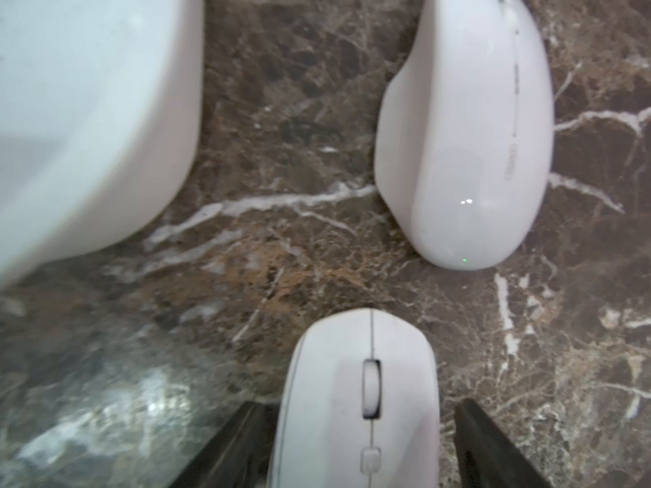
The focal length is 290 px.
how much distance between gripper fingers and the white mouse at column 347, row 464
Looks like 0.012 m.
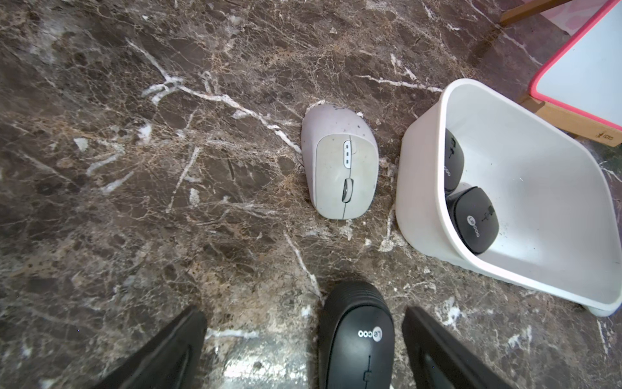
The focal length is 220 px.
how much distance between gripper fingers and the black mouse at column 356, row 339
Looks like 0.085 m.
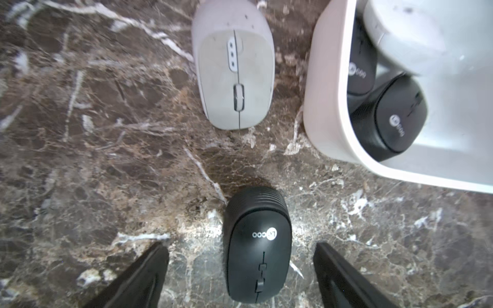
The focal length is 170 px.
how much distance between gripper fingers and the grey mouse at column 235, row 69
Looks like 0.112 m.
